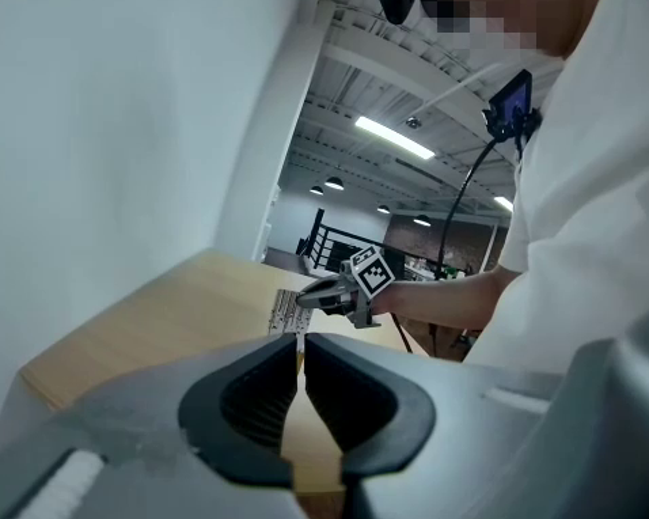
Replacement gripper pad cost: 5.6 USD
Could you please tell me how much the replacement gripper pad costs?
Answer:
The replacement gripper pad costs 5.6 USD.
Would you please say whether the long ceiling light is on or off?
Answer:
Switched on
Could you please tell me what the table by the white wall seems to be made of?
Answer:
The table seems to be made of light-coloured wood.
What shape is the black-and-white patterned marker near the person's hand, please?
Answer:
Square
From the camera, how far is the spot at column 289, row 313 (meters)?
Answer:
Roughly 0.4 metres.
